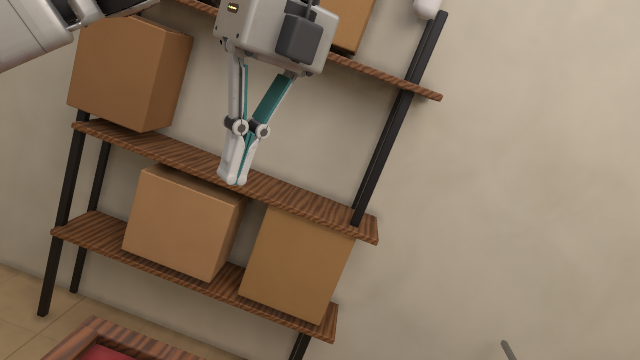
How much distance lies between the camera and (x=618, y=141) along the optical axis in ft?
5.07

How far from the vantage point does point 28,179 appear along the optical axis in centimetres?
184.1

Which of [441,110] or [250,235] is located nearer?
[441,110]

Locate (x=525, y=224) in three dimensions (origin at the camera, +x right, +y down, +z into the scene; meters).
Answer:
(0.841, 0.182, 1.657)

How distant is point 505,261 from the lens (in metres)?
1.70

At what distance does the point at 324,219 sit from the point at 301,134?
394 millimetres

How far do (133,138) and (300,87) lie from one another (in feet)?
2.20

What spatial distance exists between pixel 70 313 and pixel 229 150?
1869 mm

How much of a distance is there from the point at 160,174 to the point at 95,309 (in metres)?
0.86

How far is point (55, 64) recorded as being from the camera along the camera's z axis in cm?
169.9

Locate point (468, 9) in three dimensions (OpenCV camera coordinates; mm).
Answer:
(546, -627, 1488)

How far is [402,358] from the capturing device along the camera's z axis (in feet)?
6.11

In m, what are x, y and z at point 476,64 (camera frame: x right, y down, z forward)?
(0.591, -0.436, 1.531)

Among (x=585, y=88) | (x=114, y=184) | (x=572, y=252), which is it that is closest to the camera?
(x=585, y=88)

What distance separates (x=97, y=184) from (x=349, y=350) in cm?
136.5

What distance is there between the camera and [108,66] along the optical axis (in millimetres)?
1433

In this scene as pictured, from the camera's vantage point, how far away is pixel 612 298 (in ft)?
5.56

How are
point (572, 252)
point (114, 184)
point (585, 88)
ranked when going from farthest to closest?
point (114, 184), point (572, 252), point (585, 88)

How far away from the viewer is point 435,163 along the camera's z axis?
1.64 meters

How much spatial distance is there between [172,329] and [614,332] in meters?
1.98

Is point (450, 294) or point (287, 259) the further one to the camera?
point (450, 294)

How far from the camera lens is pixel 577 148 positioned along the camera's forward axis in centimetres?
156.5
